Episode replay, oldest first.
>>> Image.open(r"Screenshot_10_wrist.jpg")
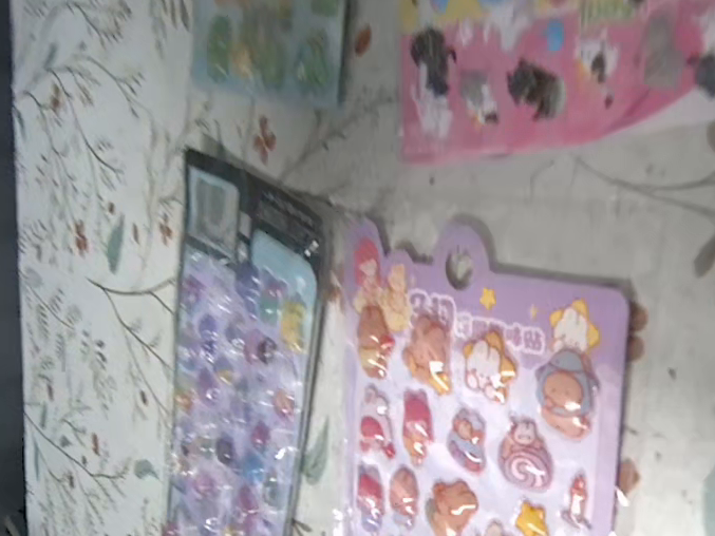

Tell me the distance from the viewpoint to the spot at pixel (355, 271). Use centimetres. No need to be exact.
21 centimetres.
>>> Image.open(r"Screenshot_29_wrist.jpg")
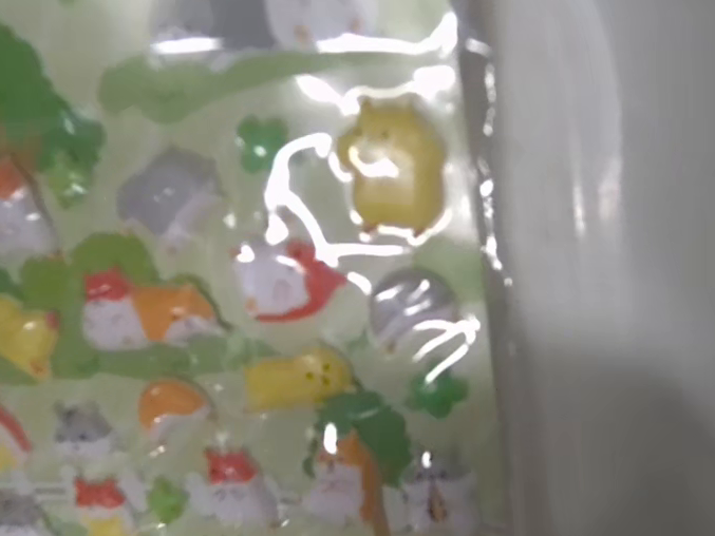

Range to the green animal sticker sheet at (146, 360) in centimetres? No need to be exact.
8 centimetres.
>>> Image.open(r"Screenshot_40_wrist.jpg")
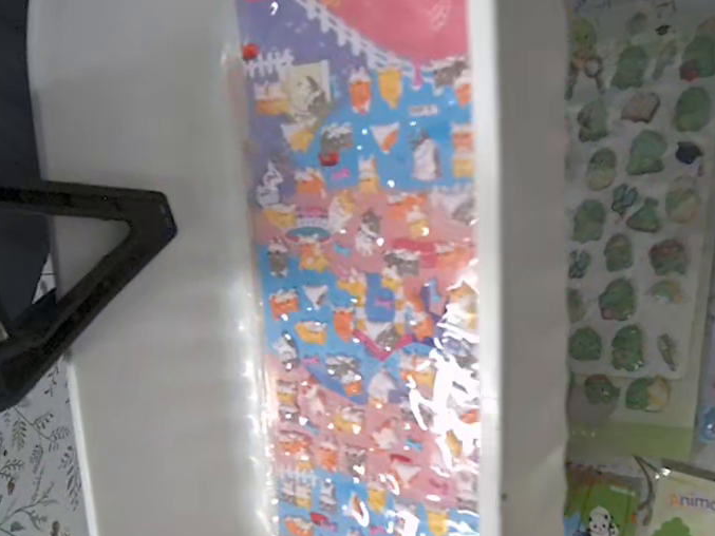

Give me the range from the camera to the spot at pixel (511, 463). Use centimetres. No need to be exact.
15 centimetres.
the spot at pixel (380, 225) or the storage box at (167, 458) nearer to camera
The spot at pixel (380, 225).
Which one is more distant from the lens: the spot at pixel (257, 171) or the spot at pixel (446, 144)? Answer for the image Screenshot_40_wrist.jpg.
The spot at pixel (257, 171).
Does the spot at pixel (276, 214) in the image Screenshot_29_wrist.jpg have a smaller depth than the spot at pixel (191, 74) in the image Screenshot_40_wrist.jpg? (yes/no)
Yes.
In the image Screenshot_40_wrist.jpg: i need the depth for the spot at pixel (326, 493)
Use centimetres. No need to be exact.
24 centimetres.
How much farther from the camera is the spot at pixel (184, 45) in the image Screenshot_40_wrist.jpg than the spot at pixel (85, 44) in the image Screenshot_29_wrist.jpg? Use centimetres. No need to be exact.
17 centimetres.
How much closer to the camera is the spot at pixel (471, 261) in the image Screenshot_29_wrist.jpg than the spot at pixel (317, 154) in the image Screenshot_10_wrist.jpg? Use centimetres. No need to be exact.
16 centimetres.
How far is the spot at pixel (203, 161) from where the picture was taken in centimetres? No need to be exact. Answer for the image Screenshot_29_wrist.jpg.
7 centimetres.
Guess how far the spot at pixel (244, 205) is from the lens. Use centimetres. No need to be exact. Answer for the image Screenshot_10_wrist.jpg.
26 centimetres.
